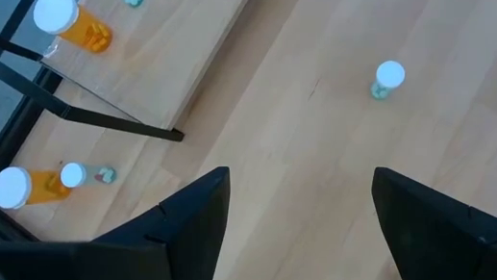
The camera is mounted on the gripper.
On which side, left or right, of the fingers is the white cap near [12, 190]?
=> Left
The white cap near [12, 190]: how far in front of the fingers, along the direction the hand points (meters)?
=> 0.199m
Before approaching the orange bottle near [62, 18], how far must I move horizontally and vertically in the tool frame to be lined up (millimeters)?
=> Left by 223mm / up by 57mm
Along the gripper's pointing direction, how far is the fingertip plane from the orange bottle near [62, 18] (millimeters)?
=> 234mm
